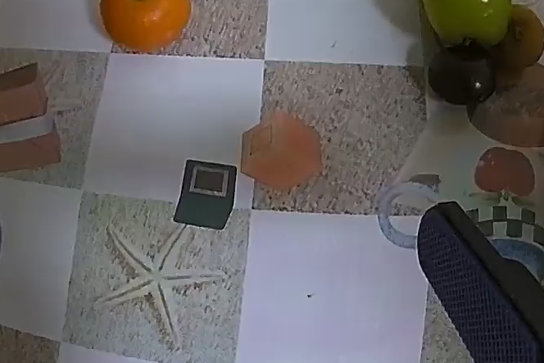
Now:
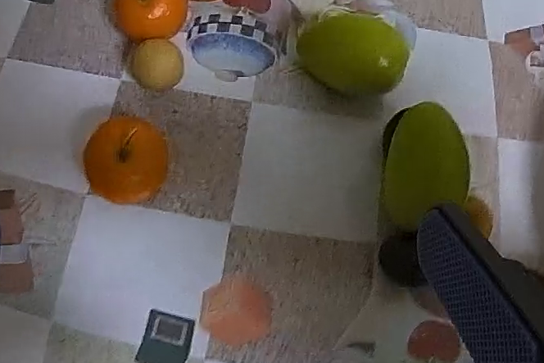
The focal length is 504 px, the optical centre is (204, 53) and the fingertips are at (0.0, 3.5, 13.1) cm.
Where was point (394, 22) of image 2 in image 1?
out of view
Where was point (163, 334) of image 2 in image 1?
[202, 186]
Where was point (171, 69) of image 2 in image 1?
out of view
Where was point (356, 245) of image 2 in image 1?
[403, 69]
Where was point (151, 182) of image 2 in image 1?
[174, 24]
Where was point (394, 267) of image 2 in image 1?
[448, 88]
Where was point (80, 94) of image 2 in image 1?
out of view
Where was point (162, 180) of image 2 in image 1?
[186, 23]
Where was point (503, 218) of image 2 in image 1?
out of view
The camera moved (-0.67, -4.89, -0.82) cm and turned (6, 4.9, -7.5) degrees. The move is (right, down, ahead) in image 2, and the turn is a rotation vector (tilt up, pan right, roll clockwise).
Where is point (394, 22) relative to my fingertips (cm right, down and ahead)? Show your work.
Match in image 1: out of view, so can't triangulate
Depth by eye ≈ 27.0 cm
Right of the camera ≈ 10.7 cm
Down from the camera ≈ -1.8 cm
Offset = (right, down, depth) - fingertips = (10.7, -1.8, 27.0) - (0.0, 3.5, 13.1) = (10.7, -5.3, 13.9) cm
Between the fingers? no
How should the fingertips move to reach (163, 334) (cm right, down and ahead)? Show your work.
Match in image 1: (202, 186)
Lens distortion: too large to triangulate
Depth by eye ≈ 18.6 cm
Right of the camera ≈ -1.7 cm
Down from the camera ≈ 11.7 cm
Offset = (right, down, depth) - fingertips = (-1.7, 11.7, 18.6) - (0.0, 3.5, 13.1) = (-1.7, 8.2, 5.5) cm
Between the fingers? no
